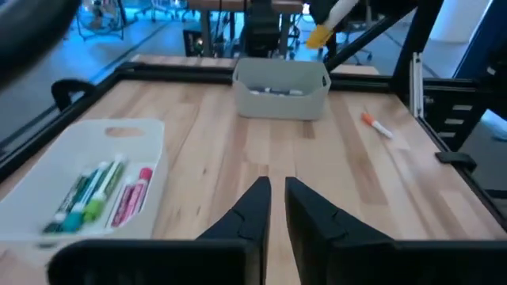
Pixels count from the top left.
The sideways correction needed to align the end effector with the white tray near (85, 146) is 0.271 metres left.
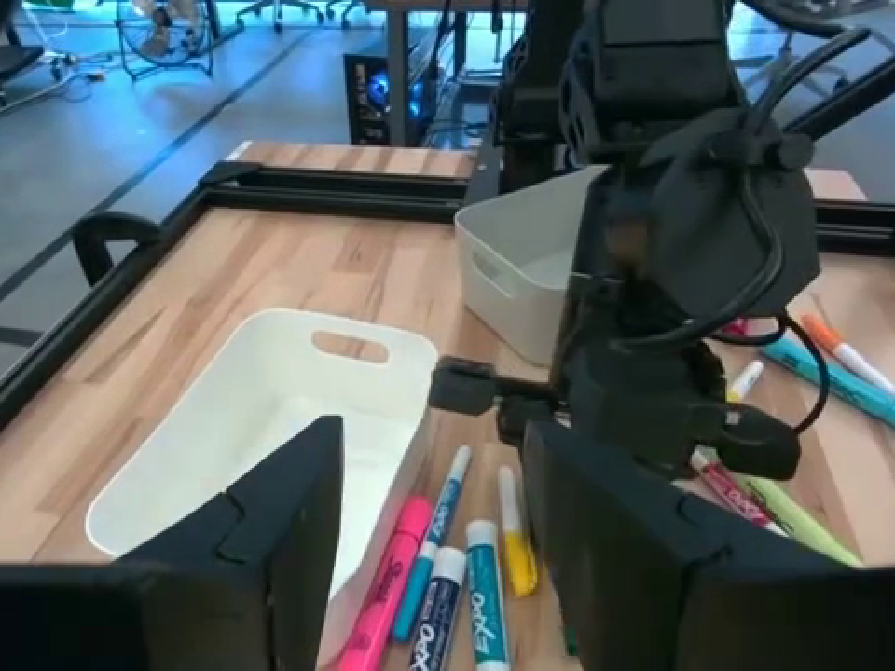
The sideways correction needed to align the end effector with the blue marker near (450, 492) is 0.032 metres right.
